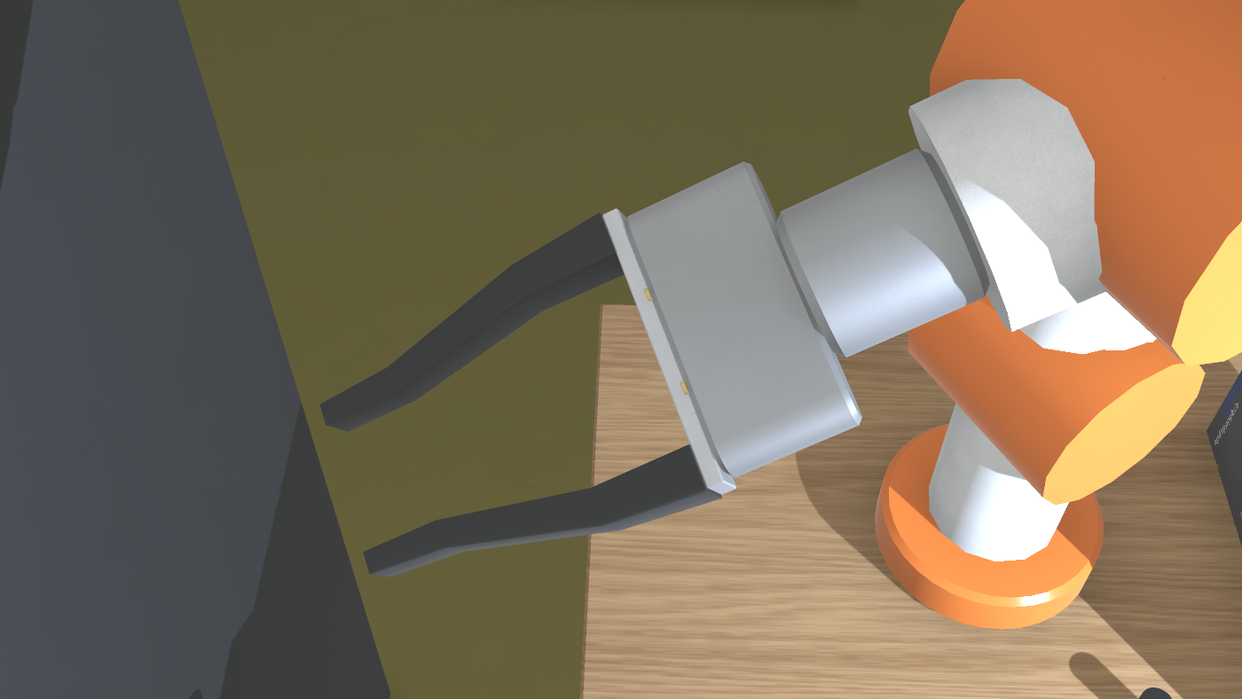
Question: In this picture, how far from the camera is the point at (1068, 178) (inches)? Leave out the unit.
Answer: 14.8

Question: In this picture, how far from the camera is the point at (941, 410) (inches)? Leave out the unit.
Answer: 35.3

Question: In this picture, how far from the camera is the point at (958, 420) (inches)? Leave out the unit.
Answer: 29.0

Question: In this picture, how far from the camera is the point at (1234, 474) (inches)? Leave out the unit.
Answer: 33.1

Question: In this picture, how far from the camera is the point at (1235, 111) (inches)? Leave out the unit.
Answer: 13.6

